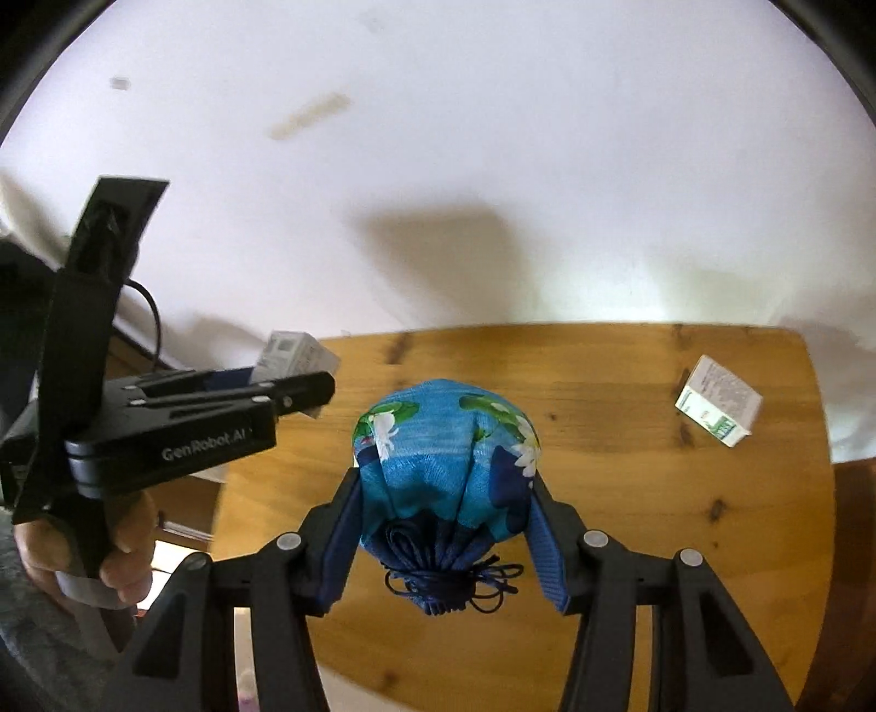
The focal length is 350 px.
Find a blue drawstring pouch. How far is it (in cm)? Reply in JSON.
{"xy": [445, 453], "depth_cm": 9.7}
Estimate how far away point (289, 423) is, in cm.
35.4
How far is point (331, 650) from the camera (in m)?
0.21
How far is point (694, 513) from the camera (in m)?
0.18
